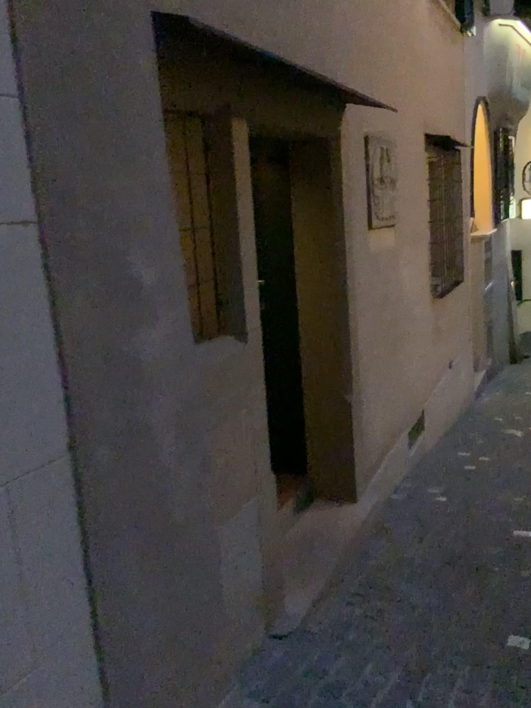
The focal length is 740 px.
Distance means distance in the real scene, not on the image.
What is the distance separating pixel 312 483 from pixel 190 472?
111 inches

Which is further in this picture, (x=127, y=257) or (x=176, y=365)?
(x=176, y=365)

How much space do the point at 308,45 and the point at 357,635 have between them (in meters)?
2.74

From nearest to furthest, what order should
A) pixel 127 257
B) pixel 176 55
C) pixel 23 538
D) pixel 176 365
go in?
pixel 23 538, pixel 127 257, pixel 176 365, pixel 176 55

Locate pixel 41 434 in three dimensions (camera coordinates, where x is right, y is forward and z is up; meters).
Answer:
(-0.37, 1.24, -0.13)

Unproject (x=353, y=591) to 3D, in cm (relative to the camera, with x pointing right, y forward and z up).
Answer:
(41, 354, -111)

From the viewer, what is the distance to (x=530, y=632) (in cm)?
313

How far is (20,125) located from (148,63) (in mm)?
474

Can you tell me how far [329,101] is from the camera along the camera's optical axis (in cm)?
363

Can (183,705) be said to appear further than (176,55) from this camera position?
No

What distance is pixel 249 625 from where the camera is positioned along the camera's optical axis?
203 centimetres

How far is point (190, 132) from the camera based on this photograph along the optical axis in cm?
273

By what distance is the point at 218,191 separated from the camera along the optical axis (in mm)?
2793

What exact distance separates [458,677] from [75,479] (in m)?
2.03

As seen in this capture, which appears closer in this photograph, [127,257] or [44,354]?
[44,354]

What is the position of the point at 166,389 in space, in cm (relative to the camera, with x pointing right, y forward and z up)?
(-21, 158, -7)

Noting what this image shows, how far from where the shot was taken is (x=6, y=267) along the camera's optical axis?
1.17 metres

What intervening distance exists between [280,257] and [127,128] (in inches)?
113

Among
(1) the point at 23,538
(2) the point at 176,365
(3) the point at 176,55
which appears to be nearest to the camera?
(1) the point at 23,538

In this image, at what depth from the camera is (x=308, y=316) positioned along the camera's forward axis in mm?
4247

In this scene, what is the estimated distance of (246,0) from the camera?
2.92m

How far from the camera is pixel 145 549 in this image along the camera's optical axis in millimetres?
1506

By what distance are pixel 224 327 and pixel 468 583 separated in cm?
182
